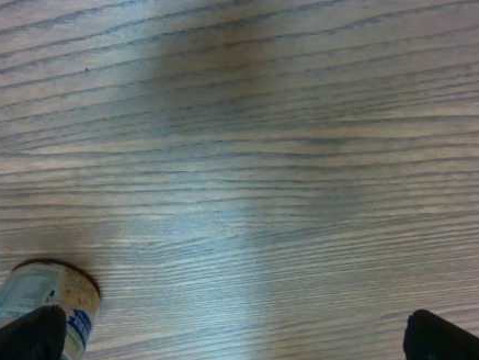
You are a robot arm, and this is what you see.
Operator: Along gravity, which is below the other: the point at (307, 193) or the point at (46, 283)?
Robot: The point at (307, 193)
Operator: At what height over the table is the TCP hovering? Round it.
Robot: 0.13 metres
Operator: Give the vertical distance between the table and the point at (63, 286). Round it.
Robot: 0.02 metres
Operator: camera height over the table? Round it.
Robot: 0.19 metres
